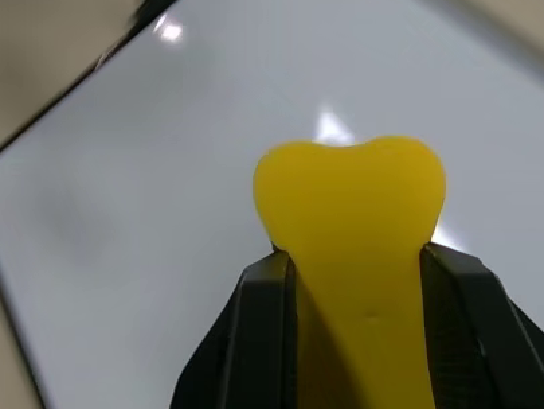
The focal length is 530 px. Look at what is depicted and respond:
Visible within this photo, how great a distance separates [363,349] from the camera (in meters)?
0.094

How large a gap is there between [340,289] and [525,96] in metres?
0.095

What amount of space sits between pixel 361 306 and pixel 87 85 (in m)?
0.156

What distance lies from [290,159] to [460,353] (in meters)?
0.047

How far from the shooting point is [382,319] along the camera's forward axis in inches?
3.74

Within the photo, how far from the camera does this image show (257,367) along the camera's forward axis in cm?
6.6

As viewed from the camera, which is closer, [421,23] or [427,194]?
[427,194]

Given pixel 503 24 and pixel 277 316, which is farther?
pixel 503 24

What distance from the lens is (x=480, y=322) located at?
0.226 feet

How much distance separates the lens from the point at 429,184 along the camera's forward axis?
0.100 metres

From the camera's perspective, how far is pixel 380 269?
96mm

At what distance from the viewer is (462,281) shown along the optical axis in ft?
0.252

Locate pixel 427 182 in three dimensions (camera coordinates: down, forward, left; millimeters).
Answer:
(-4, 100, -30)

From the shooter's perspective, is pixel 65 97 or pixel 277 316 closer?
pixel 277 316

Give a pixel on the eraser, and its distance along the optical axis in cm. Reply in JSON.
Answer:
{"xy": [351, 302], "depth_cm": 9.6}

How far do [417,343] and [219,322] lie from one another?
39 mm

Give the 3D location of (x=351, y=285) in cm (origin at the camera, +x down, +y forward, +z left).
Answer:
(1.5, 9.6, -1.5)

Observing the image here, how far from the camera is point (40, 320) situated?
0.600ft
